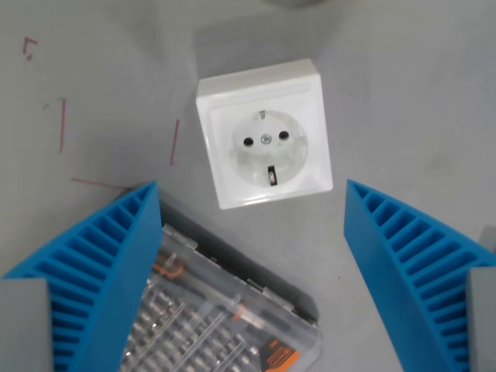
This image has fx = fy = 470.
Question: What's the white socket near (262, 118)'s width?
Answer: About 59 mm, judging by the image.

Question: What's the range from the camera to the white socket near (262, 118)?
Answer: 234 mm from the camera.

